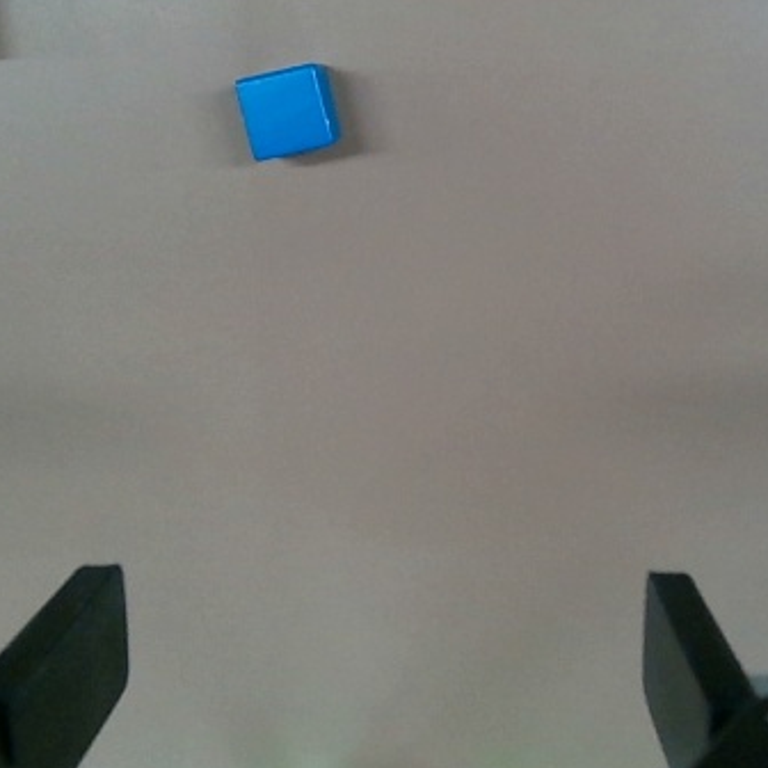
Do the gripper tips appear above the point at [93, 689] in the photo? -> yes
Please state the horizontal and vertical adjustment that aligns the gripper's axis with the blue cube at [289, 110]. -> left: 84 mm and up: 112 mm
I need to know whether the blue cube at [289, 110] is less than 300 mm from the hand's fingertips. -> no
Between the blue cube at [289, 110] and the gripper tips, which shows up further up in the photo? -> the blue cube at [289, 110]
